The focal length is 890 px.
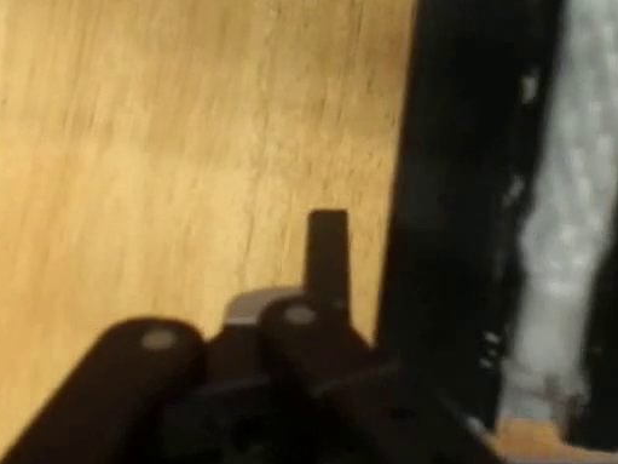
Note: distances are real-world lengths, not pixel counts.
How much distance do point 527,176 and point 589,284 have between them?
0.023 metres

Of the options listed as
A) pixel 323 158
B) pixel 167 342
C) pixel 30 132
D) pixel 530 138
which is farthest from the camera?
pixel 30 132

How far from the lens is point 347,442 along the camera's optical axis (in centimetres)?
9.4

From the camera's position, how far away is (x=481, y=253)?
0.166m

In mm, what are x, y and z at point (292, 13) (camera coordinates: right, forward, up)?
(-5, 238, 59)

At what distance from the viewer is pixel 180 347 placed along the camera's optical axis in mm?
116

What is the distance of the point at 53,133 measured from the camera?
0.267 m

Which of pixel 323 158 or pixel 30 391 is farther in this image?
pixel 30 391

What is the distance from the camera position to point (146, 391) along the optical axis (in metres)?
0.107

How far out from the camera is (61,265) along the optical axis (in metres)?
0.275

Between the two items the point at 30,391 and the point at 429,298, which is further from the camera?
the point at 30,391

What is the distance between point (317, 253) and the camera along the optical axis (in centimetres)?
14.5

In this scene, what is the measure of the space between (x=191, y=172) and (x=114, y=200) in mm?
27

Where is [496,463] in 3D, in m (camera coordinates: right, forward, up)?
(0.018, 0.088, -0.023)

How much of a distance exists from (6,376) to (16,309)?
0.022m

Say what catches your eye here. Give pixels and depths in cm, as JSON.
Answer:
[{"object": "black plank", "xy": [490, 32], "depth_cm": 15.6}]

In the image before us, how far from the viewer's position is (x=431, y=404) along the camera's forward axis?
3.83 inches

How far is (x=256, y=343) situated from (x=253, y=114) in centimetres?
13.2
